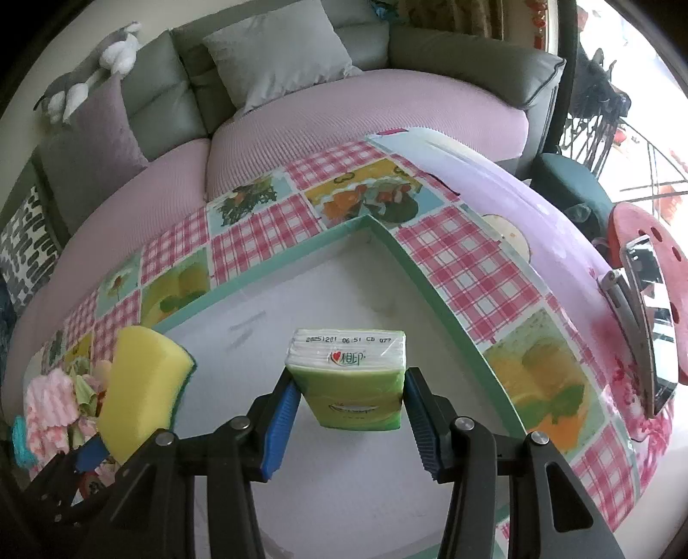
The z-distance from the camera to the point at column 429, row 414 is 7.8 cm.
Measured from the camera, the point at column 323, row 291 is 21.0 cm away.
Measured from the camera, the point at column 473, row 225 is 21.6 cm away.
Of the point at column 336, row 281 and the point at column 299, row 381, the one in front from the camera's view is the point at column 299, row 381.
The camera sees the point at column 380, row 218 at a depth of 24.3 cm.
